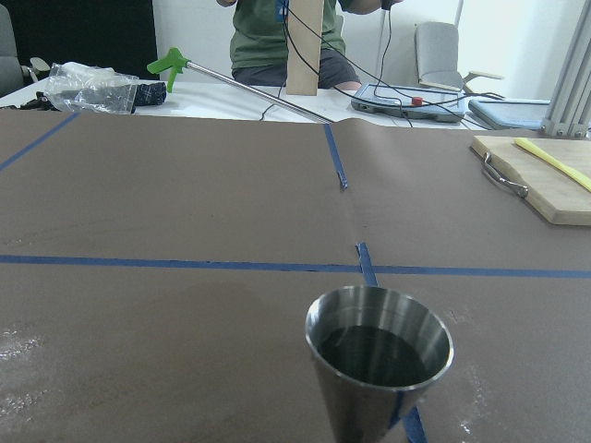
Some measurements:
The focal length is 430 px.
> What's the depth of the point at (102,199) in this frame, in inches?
17.5 in.
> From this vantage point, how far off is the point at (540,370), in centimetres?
27.8 cm.
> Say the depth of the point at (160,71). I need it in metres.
1.221 m.
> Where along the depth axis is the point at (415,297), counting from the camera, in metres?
0.336 m.
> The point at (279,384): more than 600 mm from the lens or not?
No.
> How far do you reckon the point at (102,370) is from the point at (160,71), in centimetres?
112.7 cm.
